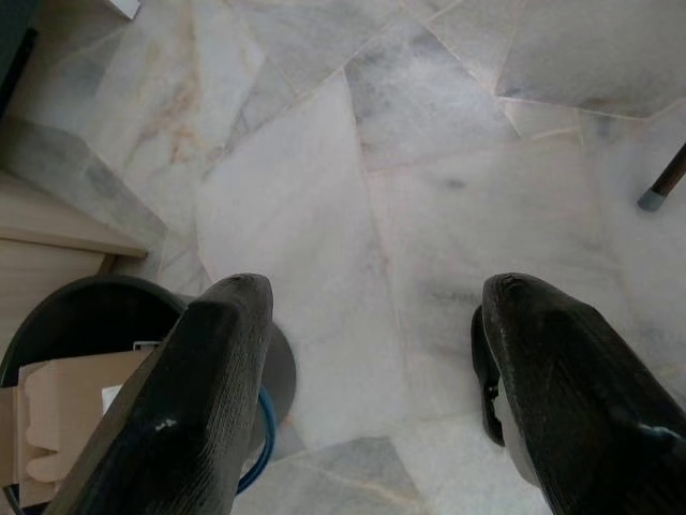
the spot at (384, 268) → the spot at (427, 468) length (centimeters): 29.2
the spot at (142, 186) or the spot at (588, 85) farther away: spot at (142, 186)
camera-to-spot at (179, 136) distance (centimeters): 80.8
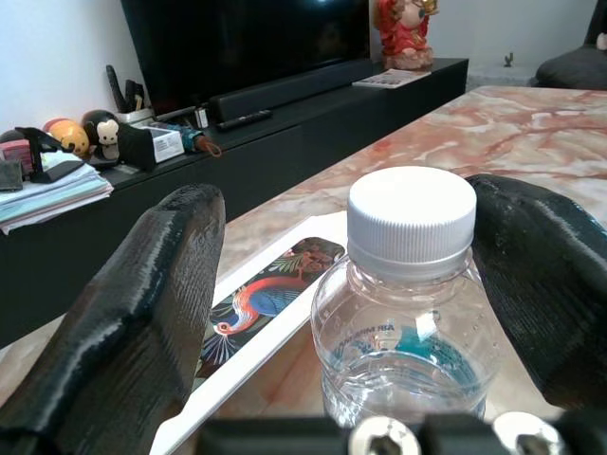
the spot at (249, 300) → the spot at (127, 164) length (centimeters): 92.5
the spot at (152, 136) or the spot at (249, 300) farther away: spot at (152, 136)
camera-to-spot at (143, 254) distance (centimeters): 6.3
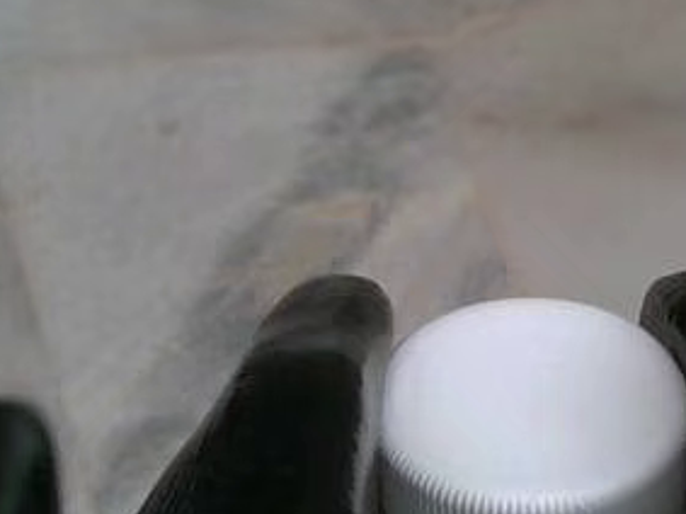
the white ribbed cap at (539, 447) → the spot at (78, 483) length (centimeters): 65.7
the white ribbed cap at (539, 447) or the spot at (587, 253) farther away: spot at (587, 253)
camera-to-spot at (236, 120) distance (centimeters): 71.8
